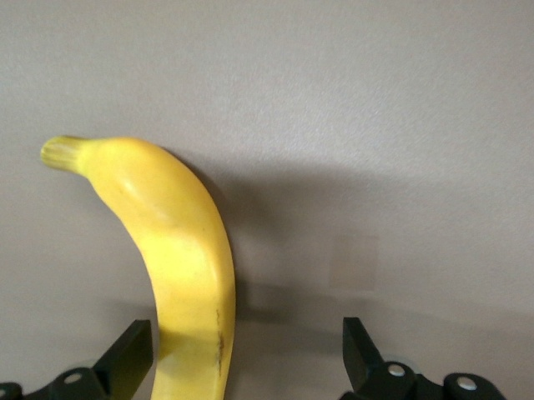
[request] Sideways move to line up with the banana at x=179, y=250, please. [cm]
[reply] left: 2.7
